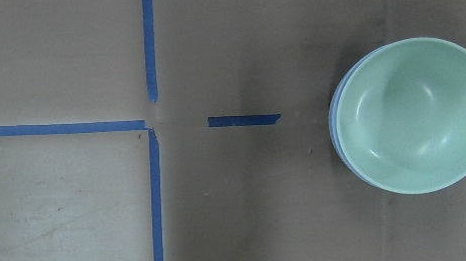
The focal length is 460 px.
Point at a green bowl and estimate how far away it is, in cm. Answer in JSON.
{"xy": [411, 112], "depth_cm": 46.2}
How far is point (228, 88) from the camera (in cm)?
46.7
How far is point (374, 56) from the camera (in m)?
0.41
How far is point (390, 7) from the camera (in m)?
0.46
